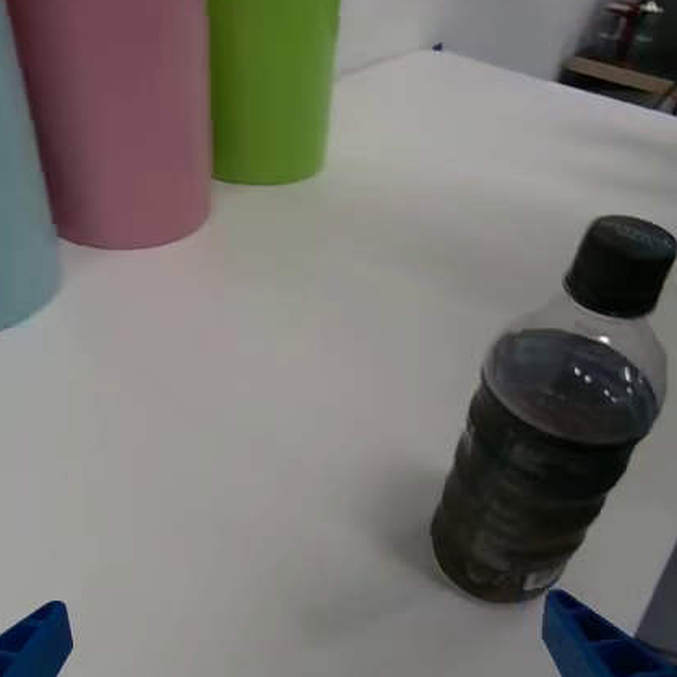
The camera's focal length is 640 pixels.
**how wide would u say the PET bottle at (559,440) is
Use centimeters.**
6.5

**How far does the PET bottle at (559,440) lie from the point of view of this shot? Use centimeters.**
23.5

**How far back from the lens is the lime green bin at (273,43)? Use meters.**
0.535

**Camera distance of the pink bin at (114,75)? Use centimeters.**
42.9

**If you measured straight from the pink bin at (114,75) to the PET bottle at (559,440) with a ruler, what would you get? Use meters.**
0.386

